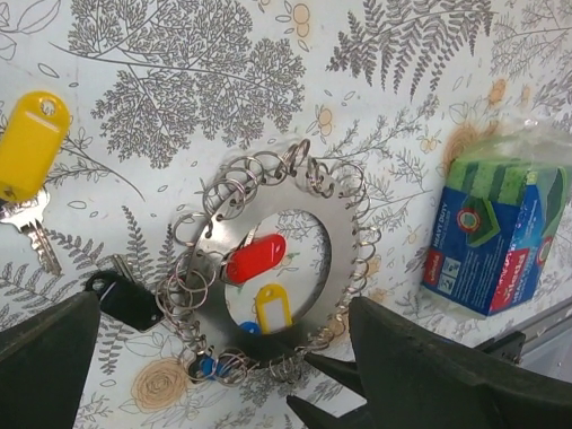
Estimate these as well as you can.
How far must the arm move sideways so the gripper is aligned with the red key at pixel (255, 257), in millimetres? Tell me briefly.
My estimate is 19 millimetres to the right.

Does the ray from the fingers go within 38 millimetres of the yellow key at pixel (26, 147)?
No

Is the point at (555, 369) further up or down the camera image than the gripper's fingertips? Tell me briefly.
In the camera image, the point at (555, 369) appears further down.

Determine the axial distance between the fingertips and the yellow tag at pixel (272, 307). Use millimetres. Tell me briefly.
Around 83 millimetres to go.

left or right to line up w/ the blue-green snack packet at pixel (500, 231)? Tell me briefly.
Easy: right.

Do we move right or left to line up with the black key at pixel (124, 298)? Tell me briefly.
It's left for the black key at pixel (124, 298).

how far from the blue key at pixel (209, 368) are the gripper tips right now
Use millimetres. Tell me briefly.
Approximately 150 millimetres.

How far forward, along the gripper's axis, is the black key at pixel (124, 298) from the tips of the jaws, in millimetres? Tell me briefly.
Something like 51 millimetres.

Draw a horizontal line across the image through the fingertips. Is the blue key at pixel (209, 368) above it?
No.

